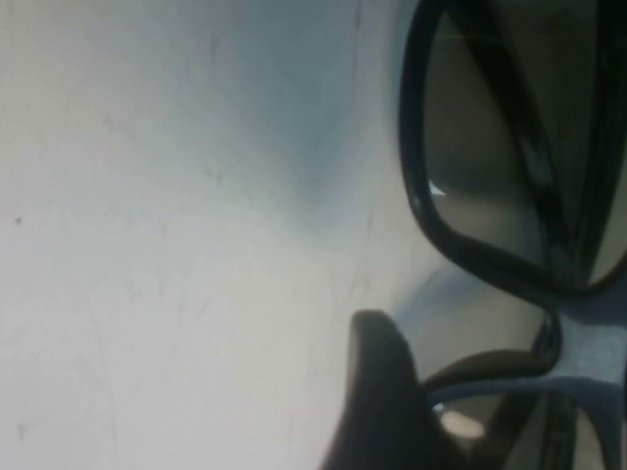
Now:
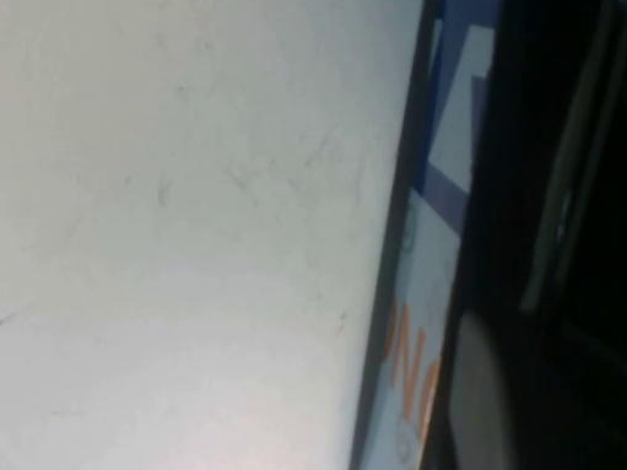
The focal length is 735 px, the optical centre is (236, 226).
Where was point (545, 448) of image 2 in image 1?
on the gripper
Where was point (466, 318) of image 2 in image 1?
on the gripper
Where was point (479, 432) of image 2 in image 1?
on the gripper
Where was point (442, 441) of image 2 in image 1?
on the gripper
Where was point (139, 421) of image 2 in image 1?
out of view
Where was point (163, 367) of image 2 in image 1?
out of view
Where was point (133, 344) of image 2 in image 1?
out of view
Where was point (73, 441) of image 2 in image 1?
out of view
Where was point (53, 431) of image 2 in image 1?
out of view
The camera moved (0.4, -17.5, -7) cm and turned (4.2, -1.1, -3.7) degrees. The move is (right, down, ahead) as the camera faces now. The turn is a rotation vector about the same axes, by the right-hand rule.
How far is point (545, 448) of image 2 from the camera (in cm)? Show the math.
Same point in image 1: it moves with the camera, so can't triangulate
Estimated depth: about 7.6 cm
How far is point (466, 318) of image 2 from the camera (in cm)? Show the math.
Same point in image 1: it moves with the camera, so can't triangulate
Estimated depth: about 11.1 cm
